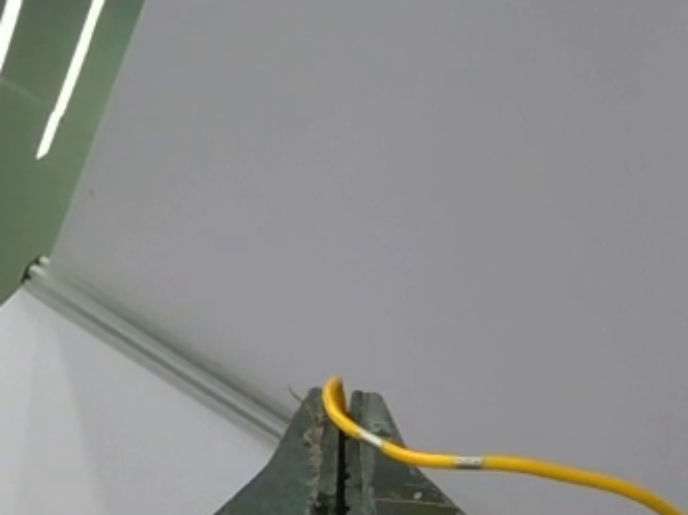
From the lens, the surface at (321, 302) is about 37.8 in away.
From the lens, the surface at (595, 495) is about 38.3 in away.
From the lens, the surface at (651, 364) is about 35.0 in away.
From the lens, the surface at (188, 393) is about 40.0 in away.
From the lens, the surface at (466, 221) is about 34.2 in away.
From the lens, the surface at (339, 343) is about 38.6 in away.
